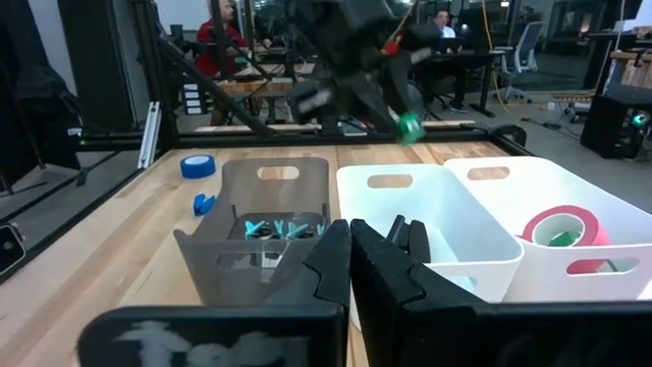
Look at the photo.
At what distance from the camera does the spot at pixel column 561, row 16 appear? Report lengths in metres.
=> about 3.68 m
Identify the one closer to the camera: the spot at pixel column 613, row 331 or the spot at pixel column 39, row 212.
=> the spot at pixel column 613, row 331
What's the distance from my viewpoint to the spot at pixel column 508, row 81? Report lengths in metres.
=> about 4.05 m
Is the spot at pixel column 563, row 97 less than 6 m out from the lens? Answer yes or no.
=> yes
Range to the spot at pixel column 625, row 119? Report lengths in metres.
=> about 2.75 m
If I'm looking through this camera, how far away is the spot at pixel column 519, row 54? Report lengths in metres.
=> about 3.75 m
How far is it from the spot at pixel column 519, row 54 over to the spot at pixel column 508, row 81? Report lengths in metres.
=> about 0.37 m
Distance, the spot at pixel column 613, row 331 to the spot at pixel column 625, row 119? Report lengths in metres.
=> about 3.74 m
